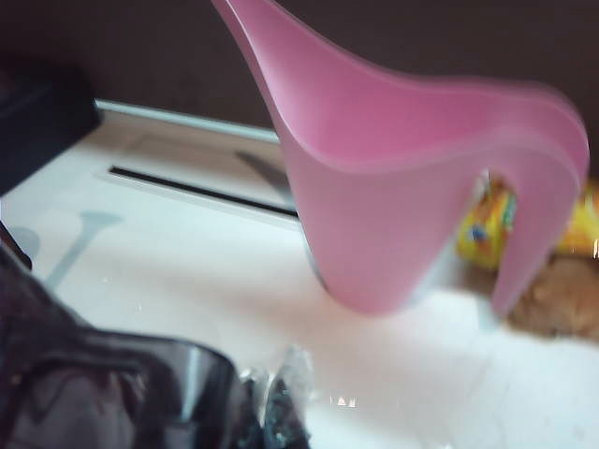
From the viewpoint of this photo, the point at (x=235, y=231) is 50cm away.
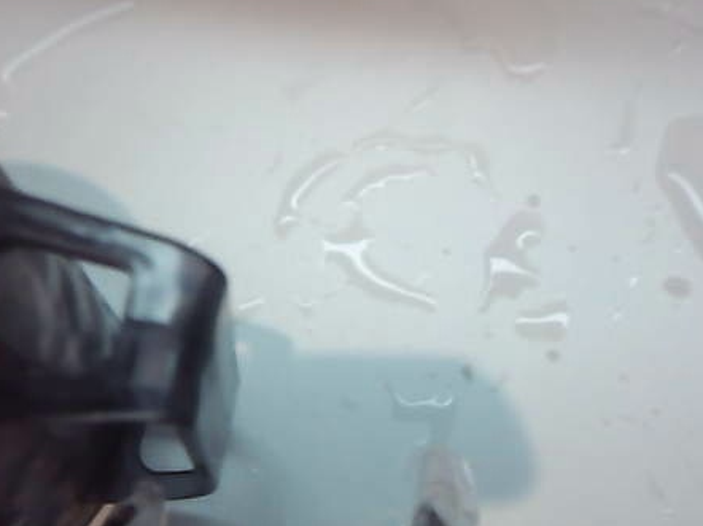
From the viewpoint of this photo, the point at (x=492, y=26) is 19cm away.
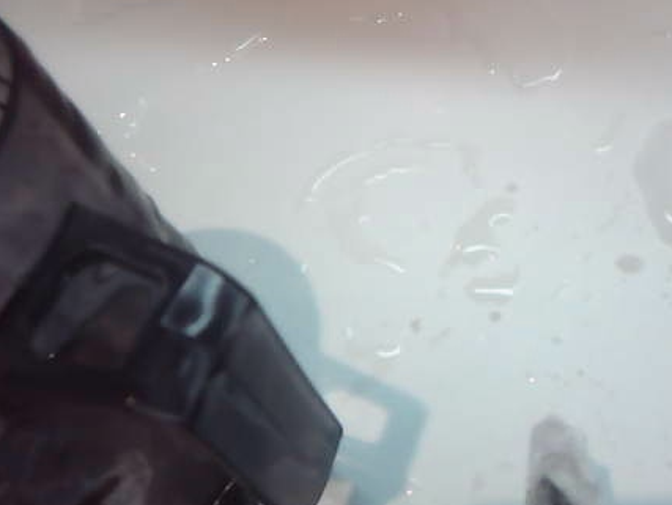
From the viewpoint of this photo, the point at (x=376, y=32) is 24cm away.
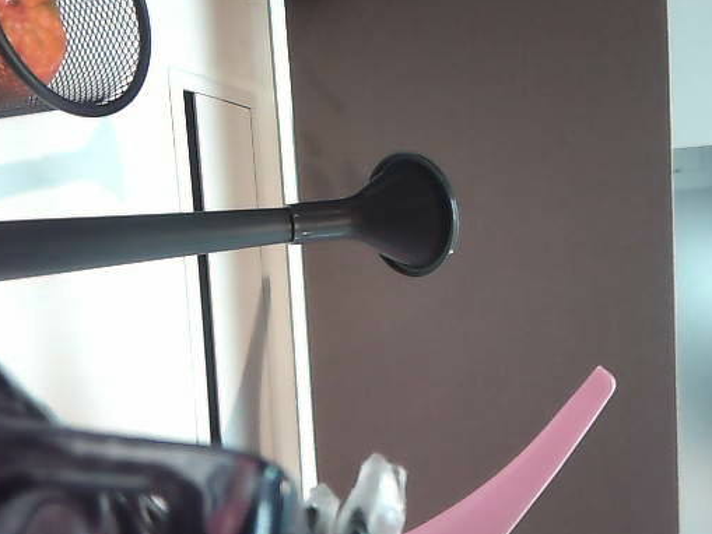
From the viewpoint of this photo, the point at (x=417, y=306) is 57cm away.
